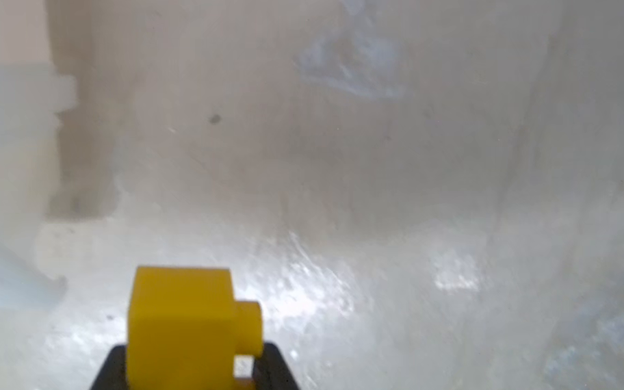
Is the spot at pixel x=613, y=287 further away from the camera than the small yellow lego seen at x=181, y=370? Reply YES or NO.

YES

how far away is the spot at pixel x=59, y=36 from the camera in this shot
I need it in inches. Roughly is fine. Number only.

5

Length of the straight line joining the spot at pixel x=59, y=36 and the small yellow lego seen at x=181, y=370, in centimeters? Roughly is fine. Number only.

11

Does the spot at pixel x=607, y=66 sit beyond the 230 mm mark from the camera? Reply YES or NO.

NO

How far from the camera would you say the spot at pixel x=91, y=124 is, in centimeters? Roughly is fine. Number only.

14

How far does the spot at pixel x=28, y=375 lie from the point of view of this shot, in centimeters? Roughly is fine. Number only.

16

